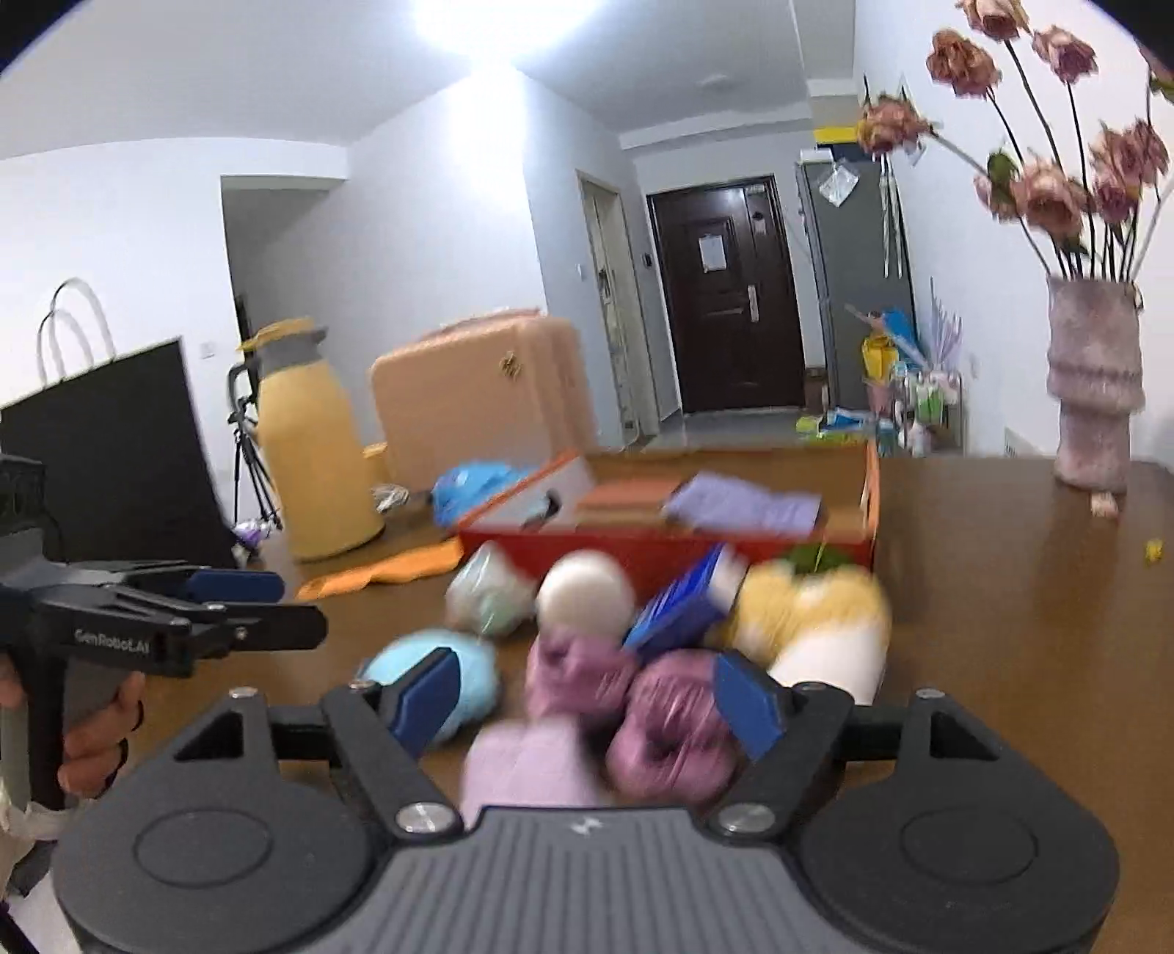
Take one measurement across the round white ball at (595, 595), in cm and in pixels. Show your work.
Actual size ≈ 6.3 cm
Edges: (539, 589), (635, 600)
Size in the image = √((635 − 539)² + (600 − 589)²) = 97 px
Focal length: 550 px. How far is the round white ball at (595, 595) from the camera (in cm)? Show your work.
Distance = focal length × actual size / size in the image = 550 × 6.3 / 97 = 35.7 cm
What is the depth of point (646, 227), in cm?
432.2
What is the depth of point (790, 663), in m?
0.24
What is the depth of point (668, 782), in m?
0.22
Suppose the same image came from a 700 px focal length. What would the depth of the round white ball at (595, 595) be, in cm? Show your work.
Distance = focal length × actual size / size in the image = 700 × 6.3 / 97 = 45.5 cm
